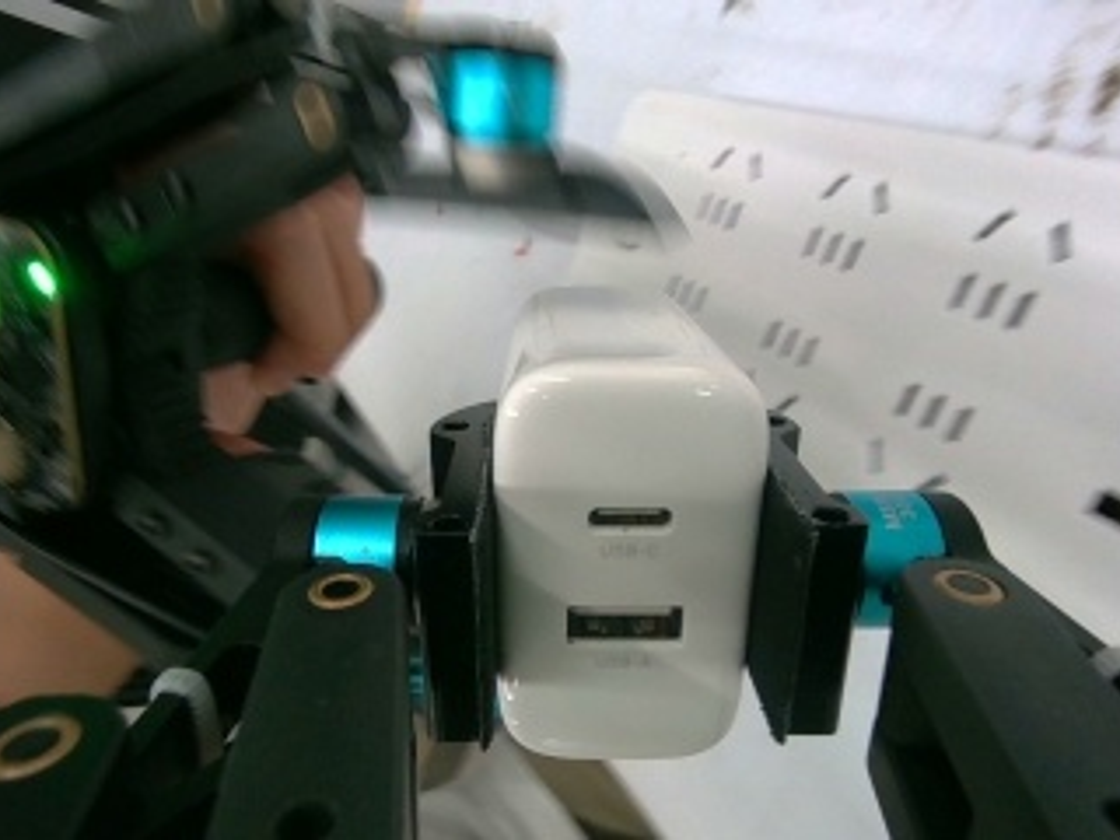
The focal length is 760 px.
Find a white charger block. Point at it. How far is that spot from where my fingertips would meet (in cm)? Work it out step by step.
Where the fingertips would meet: pixel (587, 463), depth ≈ 11.2 cm
White charger block: pixel (628, 435), depth ≈ 8.2 cm
Ahead = object depth − fingertip depth = 8.2 − 11.2 = -3.0 cm
Right of the fingertips ≈ 0.2 cm
Down from the fingertips ≈ -0.5 cm
Straight-line distance = √(ahead² + right² + down²) = √((-3.0)² + 0.2² + (-0.5)²) = 3.0 cm
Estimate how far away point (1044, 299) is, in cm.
14.6
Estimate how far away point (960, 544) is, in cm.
8.2
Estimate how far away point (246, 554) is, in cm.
12.4
